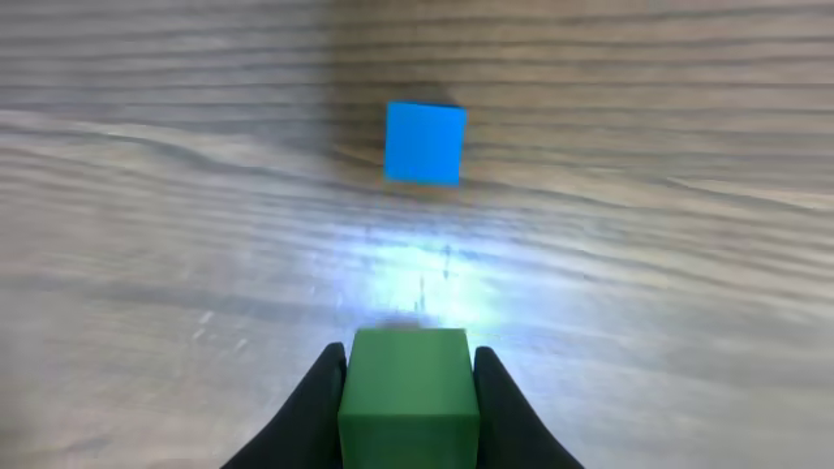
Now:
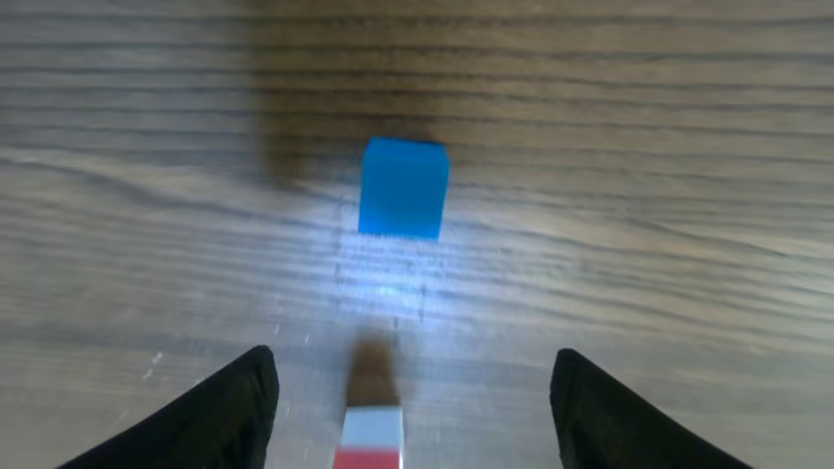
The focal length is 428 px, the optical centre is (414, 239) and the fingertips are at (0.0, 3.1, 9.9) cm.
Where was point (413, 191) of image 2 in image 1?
[434, 138]
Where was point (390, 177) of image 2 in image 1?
[413, 131]
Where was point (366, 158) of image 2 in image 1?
[389, 114]
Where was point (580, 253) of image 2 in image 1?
[598, 211]
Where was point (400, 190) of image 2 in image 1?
[422, 138]
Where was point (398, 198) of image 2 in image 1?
[420, 145]
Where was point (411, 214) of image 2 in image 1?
[431, 160]
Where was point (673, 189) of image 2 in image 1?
[685, 145]
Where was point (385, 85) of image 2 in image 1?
[409, 55]
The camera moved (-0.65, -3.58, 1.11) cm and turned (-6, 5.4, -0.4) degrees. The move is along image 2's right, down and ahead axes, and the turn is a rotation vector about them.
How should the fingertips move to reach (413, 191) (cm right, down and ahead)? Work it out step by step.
Same point in image 1: (434, 138)
Lens distortion: small
Corrected for the turn = (434, 138) rotated by (6, -5.4, 0.4) degrees = (394, 89)
Parallax in y = 89 − 191 = -102 px
Pixels from centre = 89 − 239 = -150 px
Depth = (focal length × move down − pixels from centre × move ahead) / parallax = (428 × (-3.58) − (-150) × 1.11) / (-102) = (-1532.24 − (-166.5)) / (-102) = -1365.74 / (-102) = 13.4 cm
Right of the camera = (x − centre x) × depth / focal length = (413 − 414) × 13.4 / 428 = 0.0 cm
Down from the camera = (y − centre y) × depth / focal length = (191 − 239) × 13.4 / 428 = -1.5 cm
Offset = (right, down, depth) − fingertips = (0.0, -1.5, 13.4) − (0.0, 3.1, 9.9) = (0.0, -4.6, 3.5) cm
Would the fingertips close on that exact spot? no
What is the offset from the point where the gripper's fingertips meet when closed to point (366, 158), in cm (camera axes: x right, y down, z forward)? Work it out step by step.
Same point in image 1: (389, 114)
Lens distortion: small
Corrected for the turn = (389, 114) rotated by (6, -5.4, 0.4) degrees = (348, 62)
Parallax in y = 62 − 158 = -96 px
Pixels from centre = 62 − 239 = -177 px
Depth = (focal length × move down − pixels from centre × move ahead) / parallax = (428 × (-3.58) − (-177) × 1.11) / (-96) = (-1532.24 − (-196.47)) / (-96) = -1335.77 / (-96) = 13.9 cm
Right of the camera = (x − centre x) × depth / focal length = (366 − 414) × 13.9 / 428 = -1.6 cm
Down from the camera = (y − centre y) × depth / focal length = (158 − 239) × 13.9 / 428 = -2.6 cm
Offset = (right, down, depth) − fingertips = (-1.6, -2.6, 13.9) − (0.0, 3.1, 9.9) = (-1.6, -5.7, 4.0) cm
Would the fingertips close on that exact spot? no
